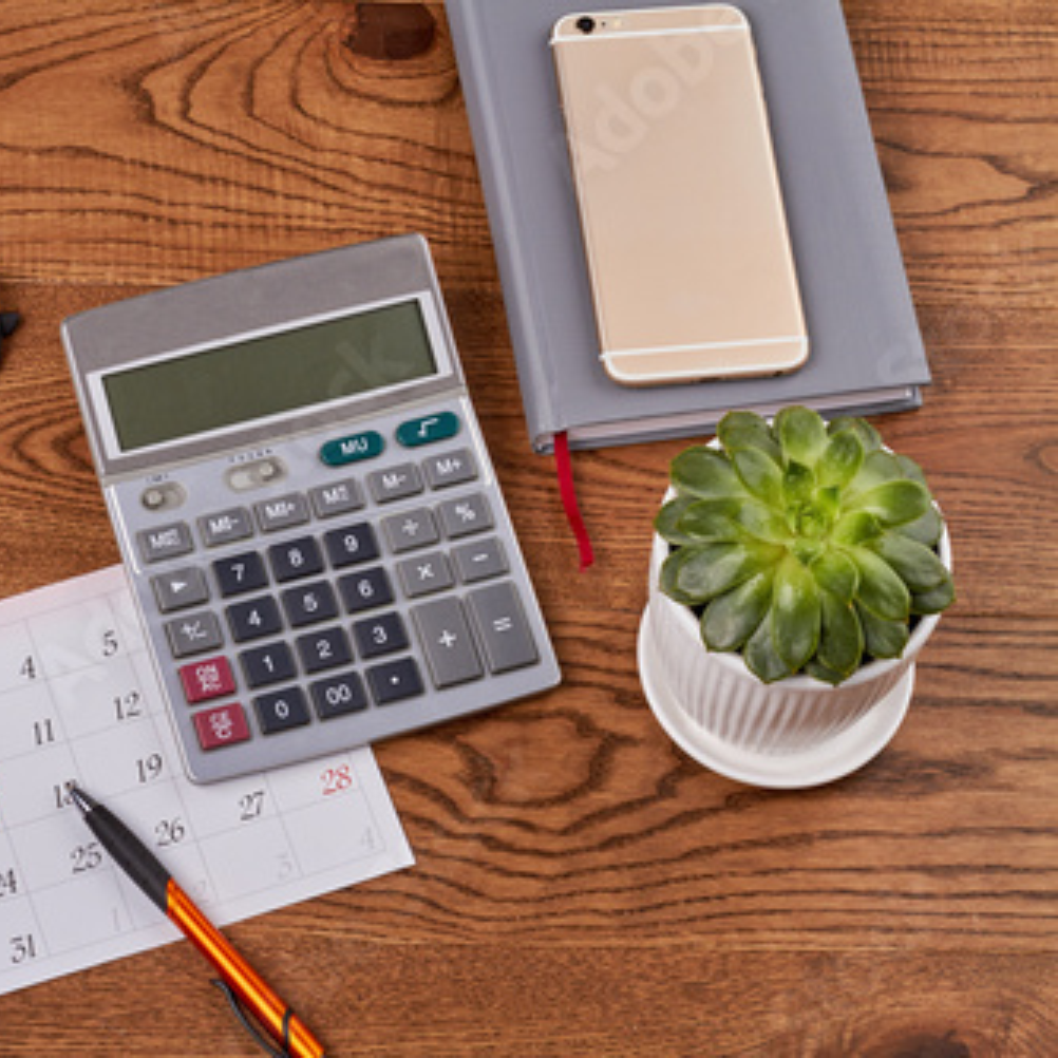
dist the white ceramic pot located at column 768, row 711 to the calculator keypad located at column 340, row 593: 6.2in
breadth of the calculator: 5.3in
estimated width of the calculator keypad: 4.9in
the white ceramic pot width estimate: 3.5in
